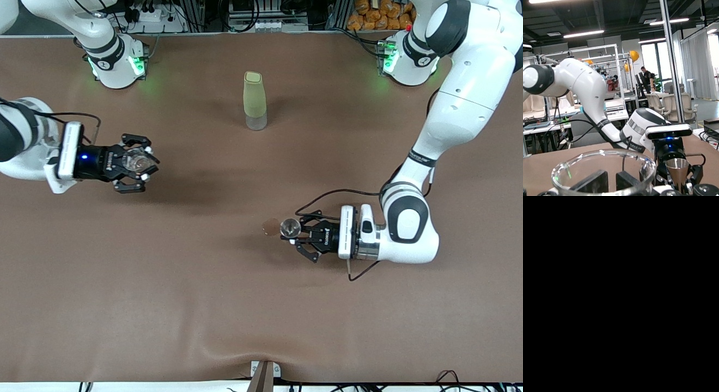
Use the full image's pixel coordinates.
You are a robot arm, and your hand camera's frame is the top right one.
the metal cup near (678, 168) grasp width (inches): 1.6
